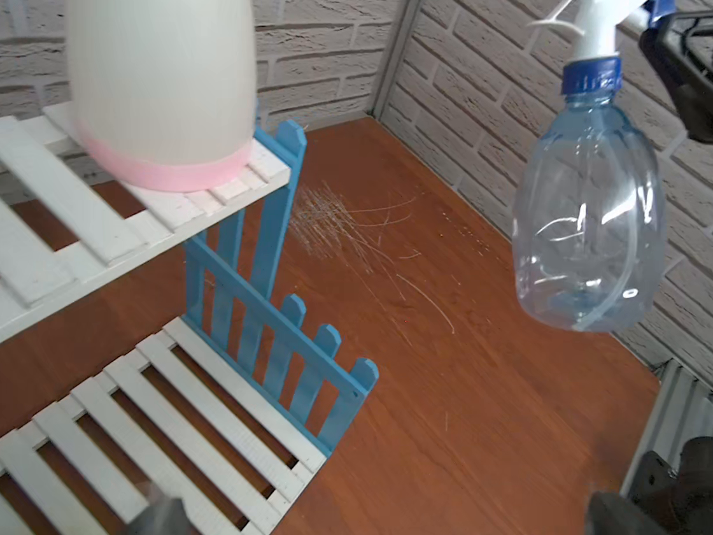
Farther one, the spot at pixel x=225, y=113 or the spot at pixel x=445, y=33?
The more distant is the spot at pixel x=445, y=33.
what is distance of the spot at pixel x=414, y=316 to the camera
The spot at pixel x=414, y=316 sits about 600 mm away.
For the log: distance between the spot at pixel x=402, y=508 and the spot at pixel x=414, y=316?
Straight line: 236 mm.
How much deeper does the spot at pixel x=281, y=520 sit in the image than the spot at pixel x=293, y=143?
It's 124 mm deeper.
